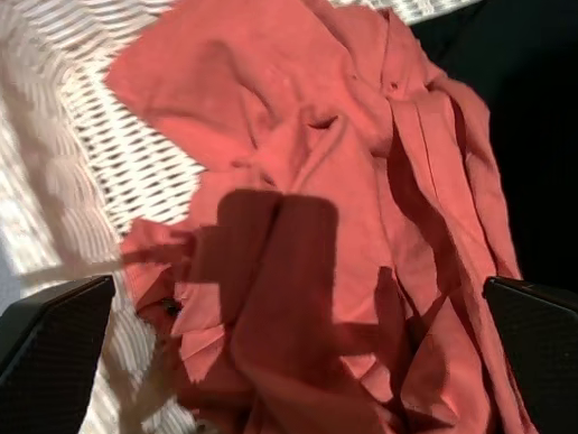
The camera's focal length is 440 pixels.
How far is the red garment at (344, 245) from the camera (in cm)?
18.4
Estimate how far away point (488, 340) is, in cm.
15.4
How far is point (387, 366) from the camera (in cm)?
17.4
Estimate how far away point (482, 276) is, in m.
0.165
